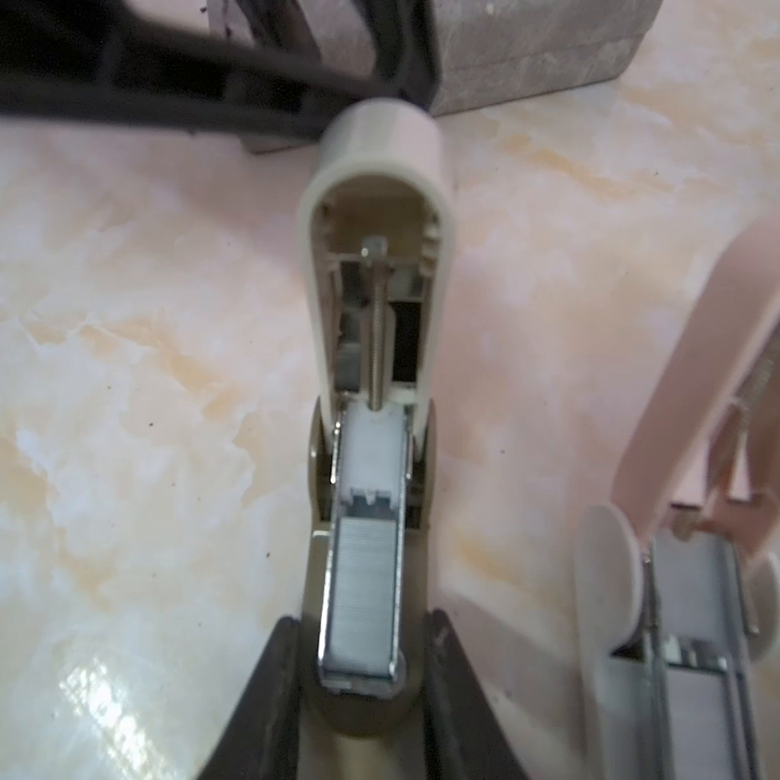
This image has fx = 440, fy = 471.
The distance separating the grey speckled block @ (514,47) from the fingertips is 184 millimeters.
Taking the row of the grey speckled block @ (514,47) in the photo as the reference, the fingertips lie below it.
